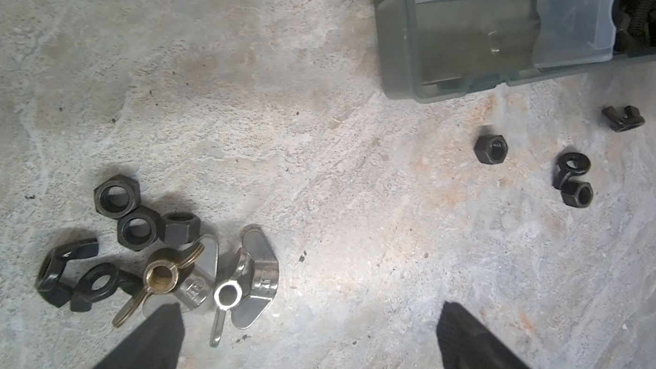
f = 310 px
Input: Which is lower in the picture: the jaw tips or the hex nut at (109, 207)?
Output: the jaw tips
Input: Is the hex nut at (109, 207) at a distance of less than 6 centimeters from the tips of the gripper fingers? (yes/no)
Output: no
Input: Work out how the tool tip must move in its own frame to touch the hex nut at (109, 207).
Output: 11.2 centimeters to the left / 2.5 centimeters down / 8.3 centimeters forward
